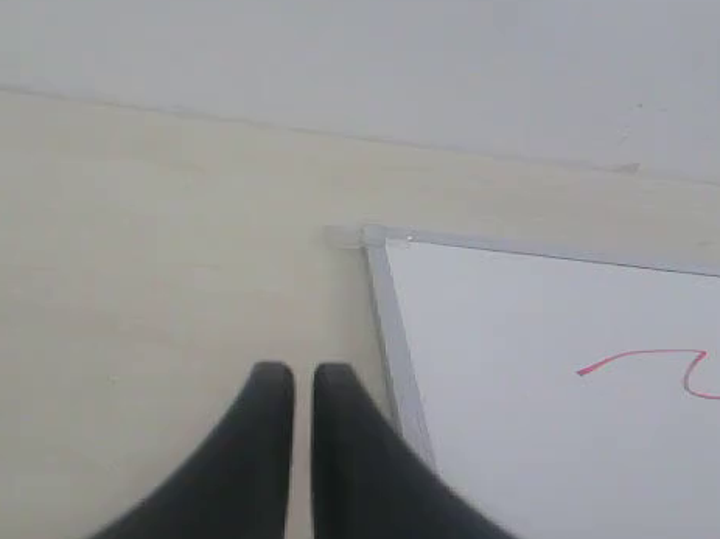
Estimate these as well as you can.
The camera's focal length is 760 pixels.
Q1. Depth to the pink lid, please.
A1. not visible

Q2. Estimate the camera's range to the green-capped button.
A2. not visible

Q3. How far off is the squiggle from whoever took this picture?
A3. 46.1 cm

